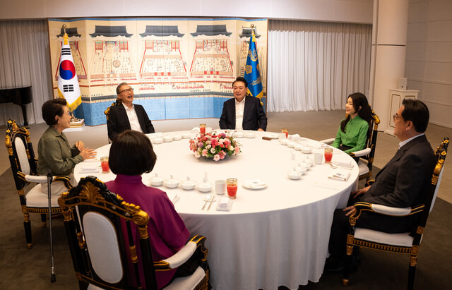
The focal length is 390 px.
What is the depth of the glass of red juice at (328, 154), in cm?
333.2
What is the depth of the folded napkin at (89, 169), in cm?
319.9
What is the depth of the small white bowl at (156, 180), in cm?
280.1
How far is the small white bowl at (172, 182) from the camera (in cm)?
275.6
